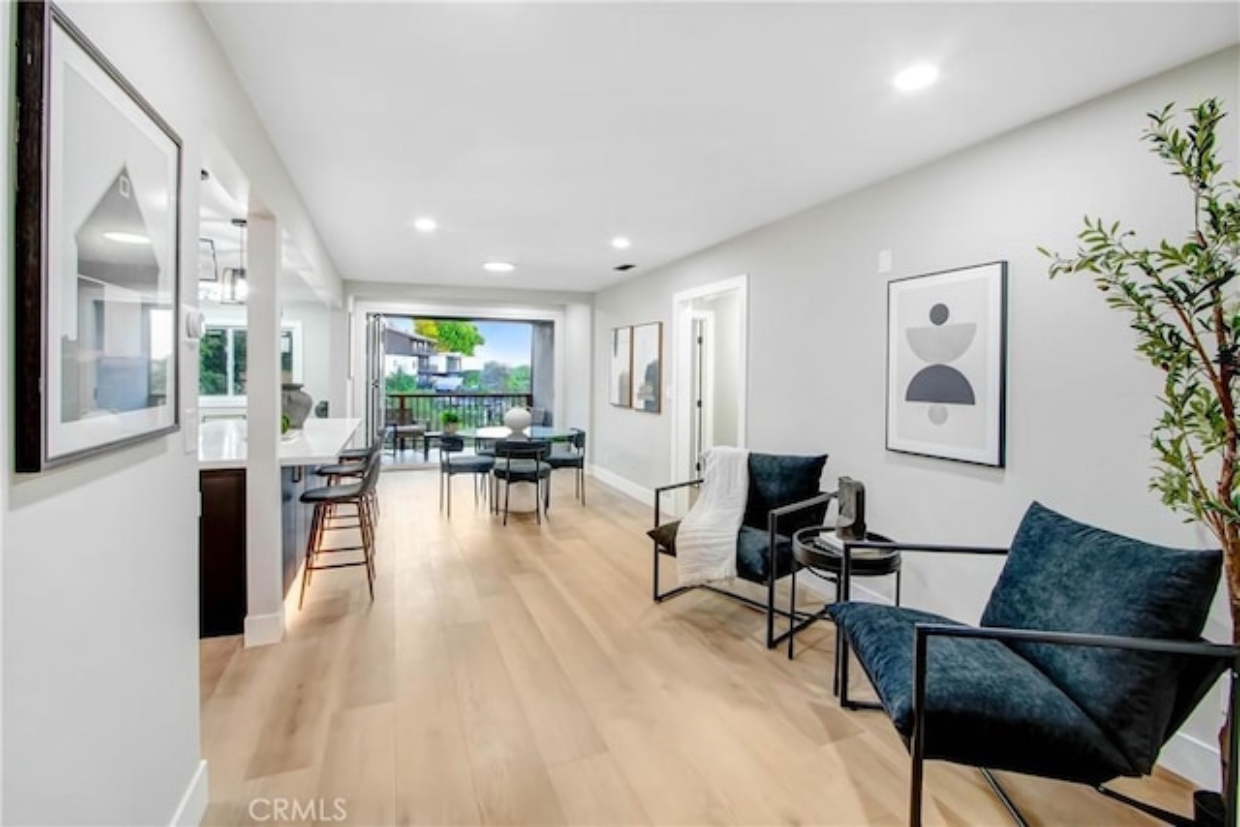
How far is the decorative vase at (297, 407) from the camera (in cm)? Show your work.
Edge pixels: (296, 382), (296, 429)
True span ~ 32.7 cm
Span in pixels = 429 - 382 = 47 px
Focal length ~ 570 px
Distance from the camera = focal length * true span / span in pixels = 570 * 32.7 / 47 = 396.6 cm
